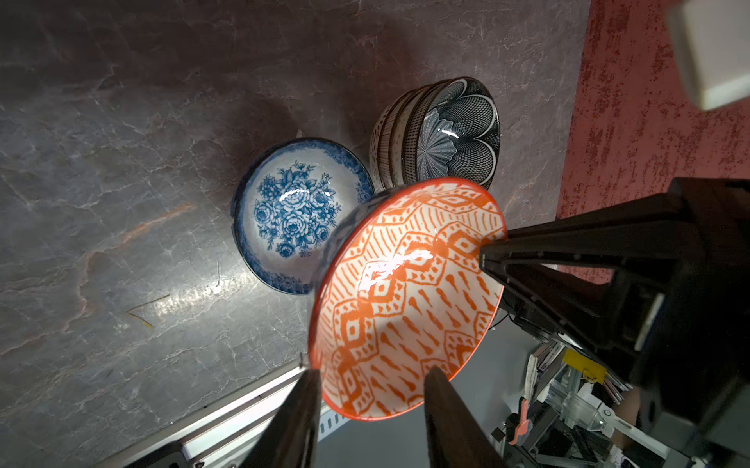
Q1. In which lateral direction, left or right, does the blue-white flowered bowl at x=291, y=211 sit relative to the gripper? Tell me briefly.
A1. Left, that's it.

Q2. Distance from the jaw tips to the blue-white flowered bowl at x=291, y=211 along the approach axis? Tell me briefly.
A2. The blue-white flowered bowl at x=291, y=211: 6.4 inches.

